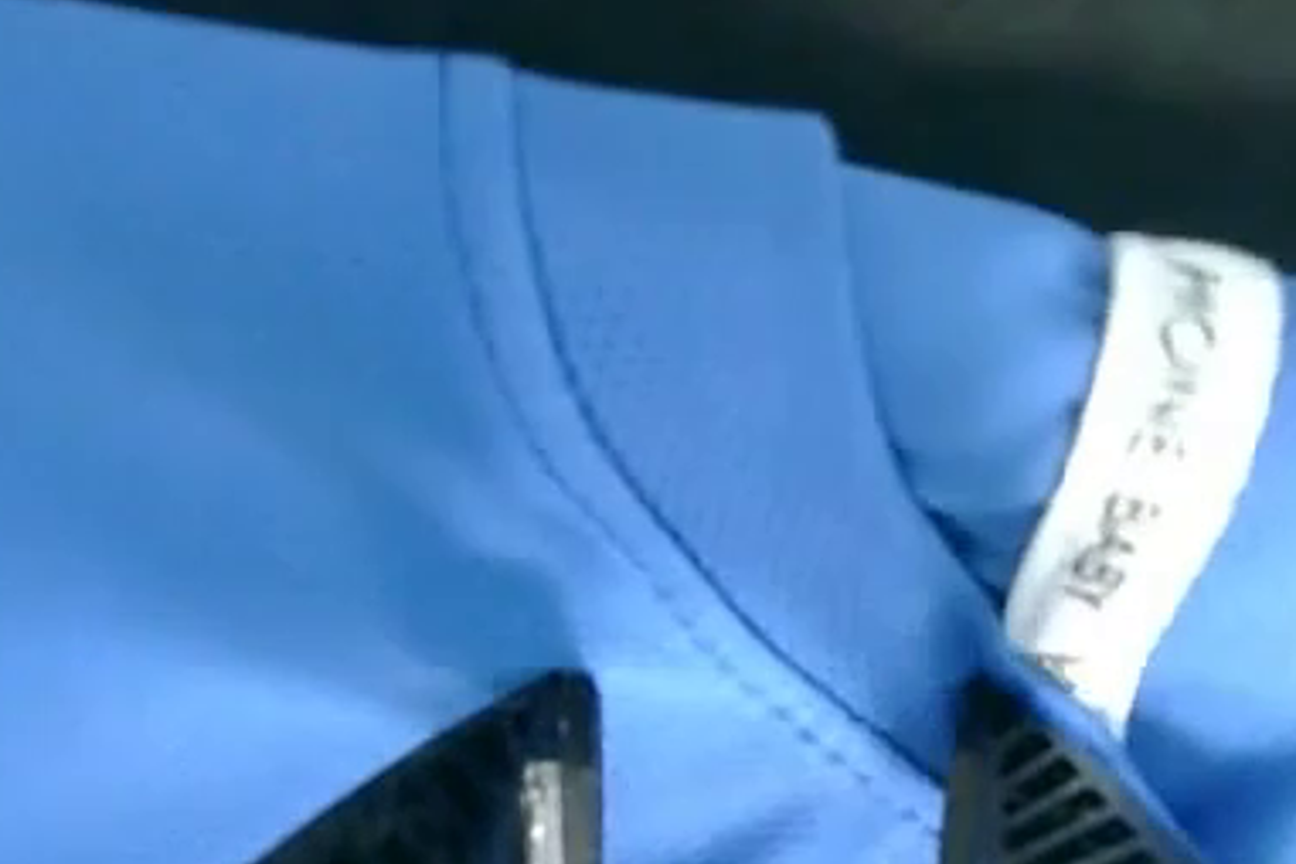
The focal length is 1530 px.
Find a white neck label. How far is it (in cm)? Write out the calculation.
Pixel: (1141, 488)
Edge pixels: (1081, 701), (1212, 247)
Size in the image = √((1212 − 1081)² + (701 − 247)²) = 473 px
Actual size ≈ 3.6 cm
Depth = focal length × actual size / size in the image = 1530 × 3.6 / 473 = 11.6 cm
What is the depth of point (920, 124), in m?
0.115
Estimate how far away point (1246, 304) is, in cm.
11.3
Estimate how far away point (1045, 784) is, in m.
0.111
